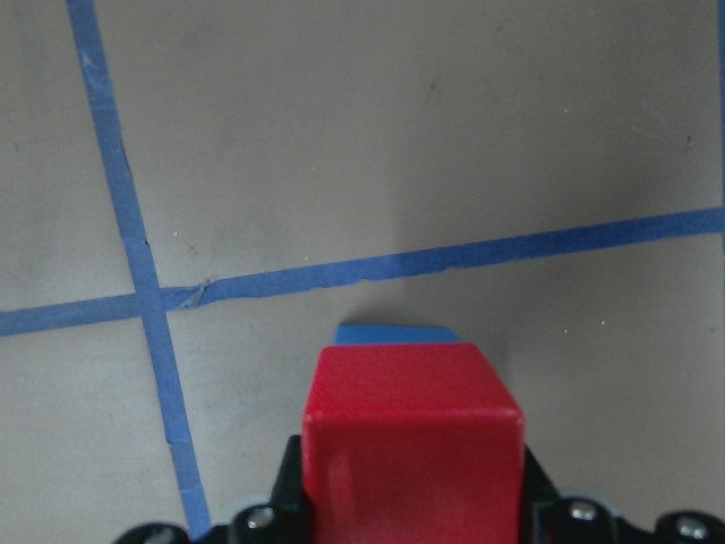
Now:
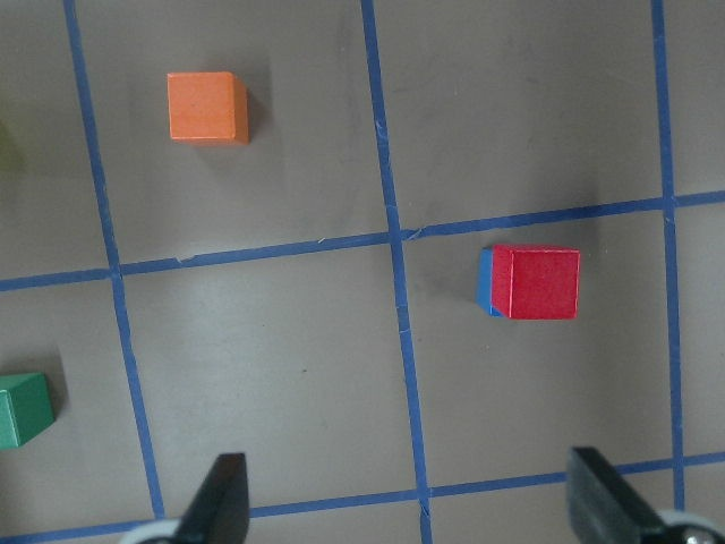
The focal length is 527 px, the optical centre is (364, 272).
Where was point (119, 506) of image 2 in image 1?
out of view
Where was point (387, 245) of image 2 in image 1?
[136, 321]
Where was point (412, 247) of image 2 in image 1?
[189, 324]
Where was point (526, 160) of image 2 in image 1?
[424, 131]
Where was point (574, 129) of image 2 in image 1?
[531, 59]
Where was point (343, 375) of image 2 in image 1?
out of view
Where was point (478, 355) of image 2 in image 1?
hidden
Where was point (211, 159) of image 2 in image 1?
out of view
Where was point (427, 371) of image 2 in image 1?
out of view
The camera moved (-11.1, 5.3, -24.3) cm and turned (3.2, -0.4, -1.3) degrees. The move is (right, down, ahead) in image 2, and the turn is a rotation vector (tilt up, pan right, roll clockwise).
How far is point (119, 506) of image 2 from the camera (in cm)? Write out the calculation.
Same point in image 1: out of view, so can't triangulate
Estimated depth ~ 48.7 cm
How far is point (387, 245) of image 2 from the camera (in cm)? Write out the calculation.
Same point in image 1: (136, 321)
Lens distortion: small
Corrected for the turn = (136, 321) rotated by (-3.2, 0.4, 1.3) degrees = (137, 345)
Parallax in x = 137 - 387 = -250 px
Pixels from centre = 137 - 364 = -227 px
Depth = (focal length * move right - pixels from centre * move ahead) / parallax = (527 * (-11.1) - (-227) * (-24.3)) / (-250) = (-5849.7 - 5516.1) / (-250) = -11365.8 / (-250) = 45.5 cm
